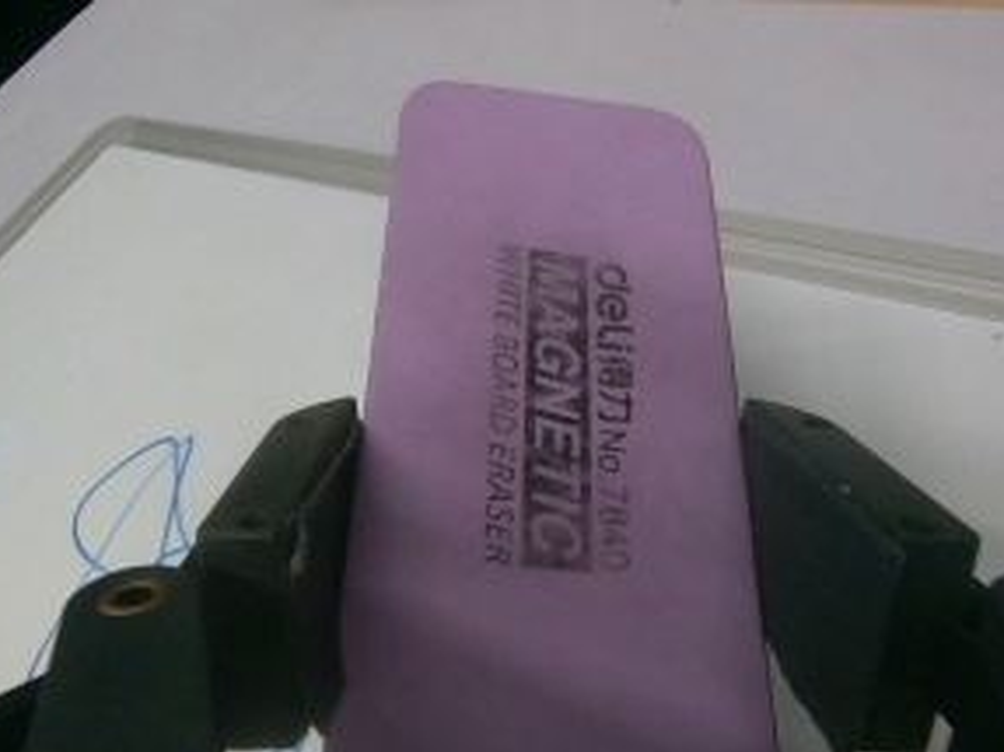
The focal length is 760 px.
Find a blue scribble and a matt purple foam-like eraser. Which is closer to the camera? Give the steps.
Blue scribble: pixel (155, 463), depth ~ 23.0 cm
Matt purple foam-like eraser: pixel (550, 711), depth ~ 7.7 cm
Comparison: 7.7 < 23.0
Closer: matt purple foam-like eraser
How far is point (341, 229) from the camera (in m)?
0.26
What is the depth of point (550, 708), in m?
0.08
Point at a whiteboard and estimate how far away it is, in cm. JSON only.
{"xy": [155, 316], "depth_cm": 26.9}
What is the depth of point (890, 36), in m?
0.24
